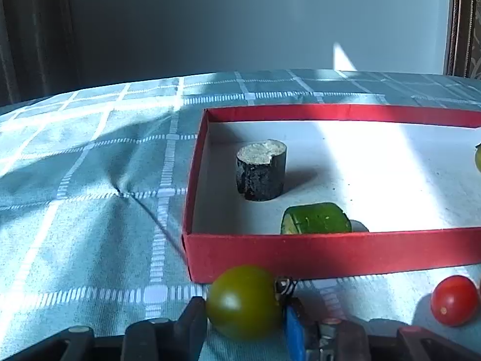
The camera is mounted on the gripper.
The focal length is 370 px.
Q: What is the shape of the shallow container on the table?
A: Rectangular
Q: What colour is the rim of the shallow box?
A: The rim of the box is red.
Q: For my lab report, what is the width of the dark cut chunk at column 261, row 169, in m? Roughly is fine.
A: I'd put it at 0.03 m.
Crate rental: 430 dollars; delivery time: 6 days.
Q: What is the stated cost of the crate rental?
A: The crate rental costs 430 dollars.
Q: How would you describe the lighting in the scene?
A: Bright light falls across the table in patches, with shadows between them.
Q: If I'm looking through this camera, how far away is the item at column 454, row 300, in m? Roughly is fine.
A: 0.15 m.
